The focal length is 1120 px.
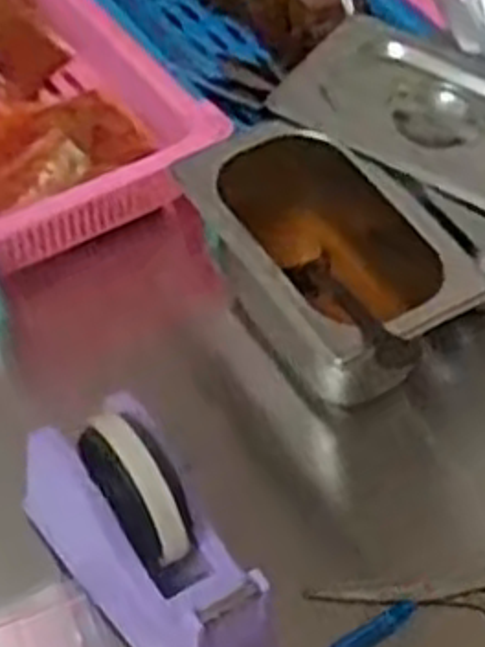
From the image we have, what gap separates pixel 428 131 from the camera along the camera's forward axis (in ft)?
2.251

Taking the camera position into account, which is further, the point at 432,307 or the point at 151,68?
the point at 151,68

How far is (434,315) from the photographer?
0.638 meters

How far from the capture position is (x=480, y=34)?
2.400 ft

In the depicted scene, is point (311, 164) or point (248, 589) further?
point (311, 164)

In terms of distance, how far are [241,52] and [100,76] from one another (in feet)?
0.360

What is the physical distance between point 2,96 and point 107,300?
184 millimetres

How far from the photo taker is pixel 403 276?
67.8cm

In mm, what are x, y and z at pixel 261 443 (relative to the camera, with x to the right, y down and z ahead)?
(13, 84, 787)

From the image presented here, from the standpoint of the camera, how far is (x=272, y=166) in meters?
0.710

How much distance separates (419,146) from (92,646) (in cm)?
34.5

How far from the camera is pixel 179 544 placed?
54.0 cm

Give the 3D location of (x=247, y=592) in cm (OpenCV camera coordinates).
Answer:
(0.2, 12.6, 52.0)

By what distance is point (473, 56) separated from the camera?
725 mm

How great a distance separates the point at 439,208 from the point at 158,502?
248 millimetres

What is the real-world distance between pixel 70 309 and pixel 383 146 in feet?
0.768

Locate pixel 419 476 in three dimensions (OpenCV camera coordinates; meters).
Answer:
(0.116, 0.100, 0.726)

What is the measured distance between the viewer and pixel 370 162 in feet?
2.202

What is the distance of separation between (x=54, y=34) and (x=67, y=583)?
44.8 centimetres

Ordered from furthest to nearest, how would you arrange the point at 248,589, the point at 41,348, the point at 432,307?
the point at 41,348, the point at 432,307, the point at 248,589

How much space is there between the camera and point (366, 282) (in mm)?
700

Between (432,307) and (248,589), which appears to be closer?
(248,589)

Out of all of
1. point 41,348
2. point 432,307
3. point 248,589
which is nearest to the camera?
point 248,589
